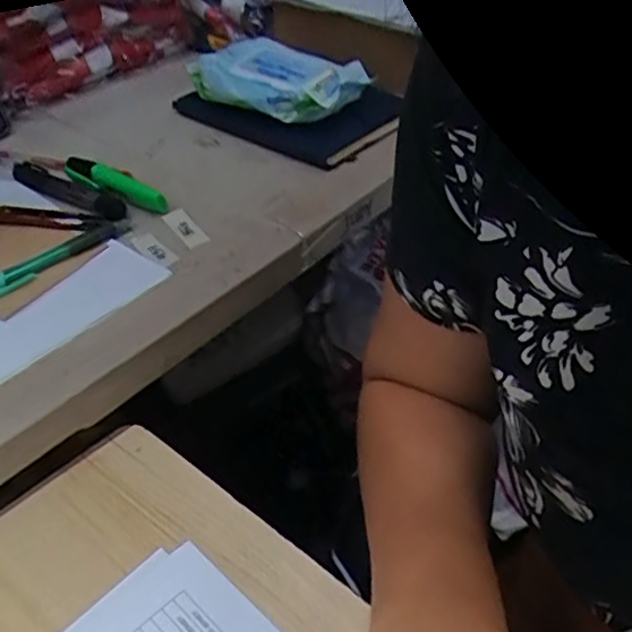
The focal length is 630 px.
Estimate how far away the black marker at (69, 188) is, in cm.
55.7
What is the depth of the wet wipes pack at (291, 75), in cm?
63.4
